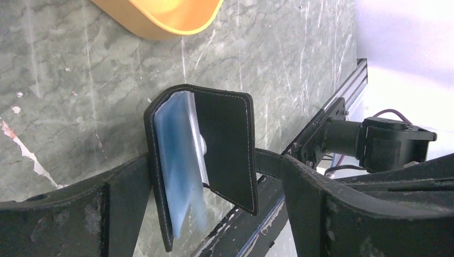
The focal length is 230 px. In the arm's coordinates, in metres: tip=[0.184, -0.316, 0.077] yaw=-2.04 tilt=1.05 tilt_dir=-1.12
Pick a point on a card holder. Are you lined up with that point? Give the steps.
Card holder: at (222, 106)
Going straight down, the gripper lands at: (159, 142)
Offset right in the picture ~ 0.014 m
Offset up in the picture ~ 0.032 m
Picture right, in the arm's axes = (cos(yaw), sin(yaw)) = (cos(-2.04), sin(-2.04)) = (-0.452, -0.892)
Picture up, in the arm's axes = (-sin(yaw), cos(yaw)) = (0.892, -0.452)
Move = offset right * picture right + offset up * picture up = 0.014 * (-0.452, -0.892) + 0.032 * (0.892, -0.452) = (0.022, -0.027) m
New position = tip + move = (0.184, -0.316) + (0.022, -0.027) = (0.206, -0.343) m
Length of the move = sqrt(0.022**2 + (-0.027)**2) = 0.035 m
Lined up (within 0.02 m)? 0.035 >= 0.02, so no
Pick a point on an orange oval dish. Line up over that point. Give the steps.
Orange oval dish: at (184, 16)
Going straight down, the gripper lands at: (159, 142)
Offset right in the picture ~ 0.013 m
Offset up in the picture ~ 0.102 m
Picture right, in the arm's axes = (cos(yaw), sin(yaw)) = (cos(-2.04), sin(-2.04)) = (-0.452, -0.892)
Picture up, in the arm's axes = (-sin(yaw), cos(yaw)) = (0.892, -0.452)
Move = offset right * picture right + offset up * picture up = 0.013 * (-0.452, -0.892) + 0.102 * (0.892, -0.452) = (0.085, -0.058) m
New position = tip + move = (0.184, -0.316) + (0.085, -0.058) = (0.269, -0.374) m
Length of the move = sqrt(0.085**2 + (-0.058)**2) = 0.103 m
Lined up already (within 0.02 m)? 0.103 >= 0.02, so no
